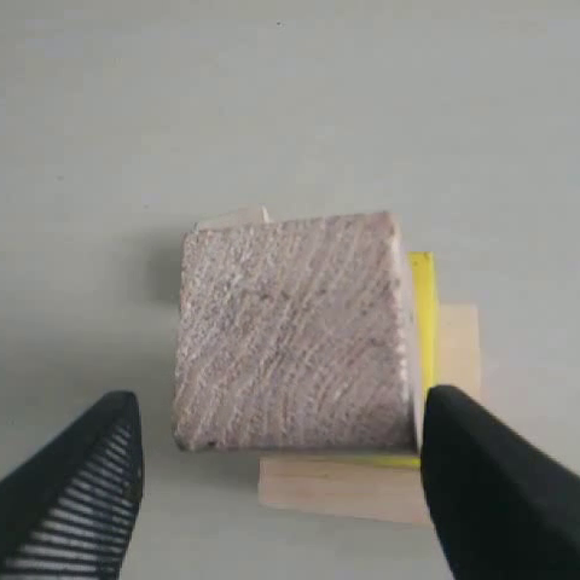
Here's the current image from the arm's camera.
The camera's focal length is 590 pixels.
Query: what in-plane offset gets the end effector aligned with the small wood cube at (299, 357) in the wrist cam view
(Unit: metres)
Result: Right 0.004 metres / up 0.010 metres.
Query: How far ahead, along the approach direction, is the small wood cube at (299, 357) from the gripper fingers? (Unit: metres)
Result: 0.013 metres.
